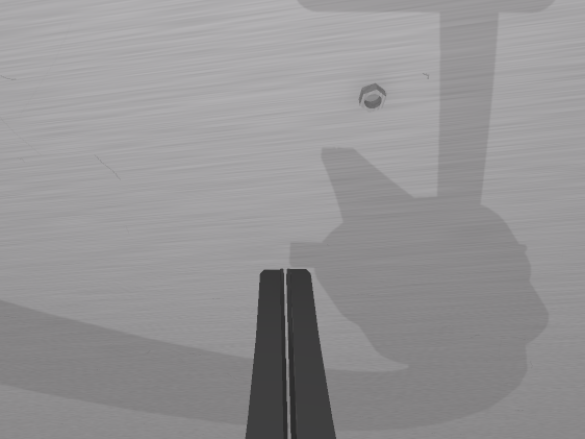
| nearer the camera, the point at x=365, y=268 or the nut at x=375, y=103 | nut at x=375, y=103 |
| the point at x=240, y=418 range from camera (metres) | 0.516 |
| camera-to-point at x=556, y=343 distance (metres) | 0.361 |
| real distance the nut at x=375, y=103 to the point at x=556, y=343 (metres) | 0.294 |
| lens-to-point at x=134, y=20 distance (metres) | 0.158 |
